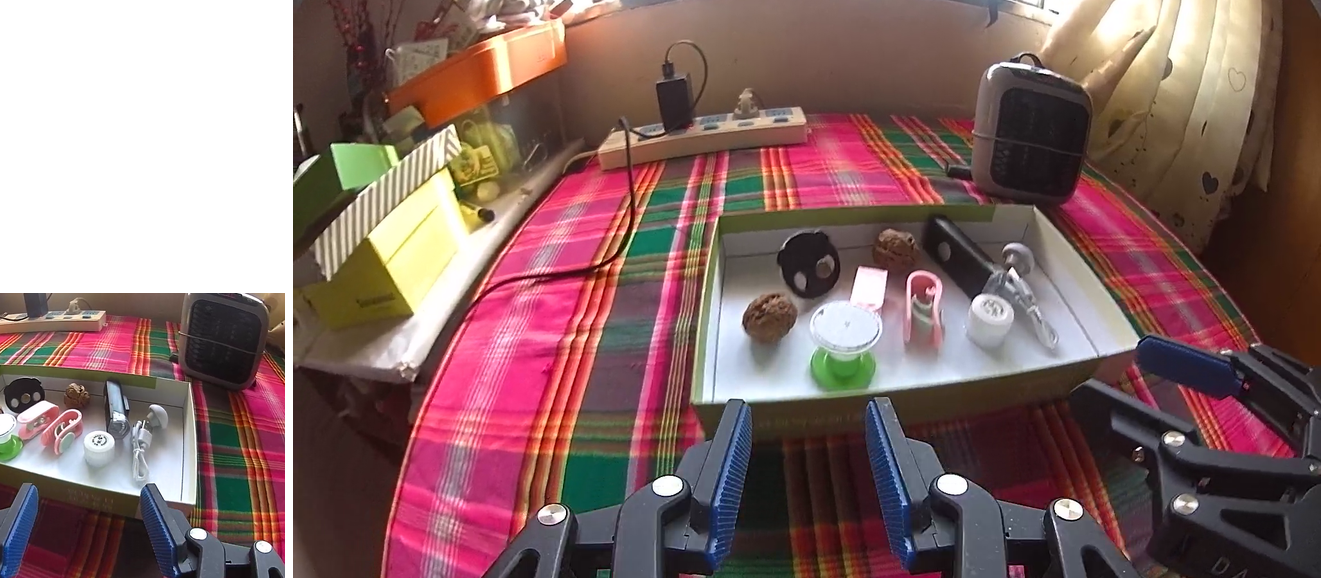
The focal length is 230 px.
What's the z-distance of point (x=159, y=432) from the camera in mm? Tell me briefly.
From the viewpoint of this photo, point (x=159, y=432) is 242mm away.
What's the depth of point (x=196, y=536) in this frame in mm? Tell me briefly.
The image puts point (x=196, y=536) at a depth of 82mm.
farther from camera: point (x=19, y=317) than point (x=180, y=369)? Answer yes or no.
Yes
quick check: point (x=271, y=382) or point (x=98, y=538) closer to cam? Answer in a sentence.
Comparing how far point (x=271, y=382) and point (x=98, y=538) are from the camera, the nearer is point (x=98, y=538).
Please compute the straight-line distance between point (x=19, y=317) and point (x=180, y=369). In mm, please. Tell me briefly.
Measured point to point, point (x=19, y=317) and point (x=180, y=369) are 398mm apart.
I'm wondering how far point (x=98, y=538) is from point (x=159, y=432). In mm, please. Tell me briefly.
distance from point (x=159, y=432) to point (x=98, y=538) is roughly 124mm
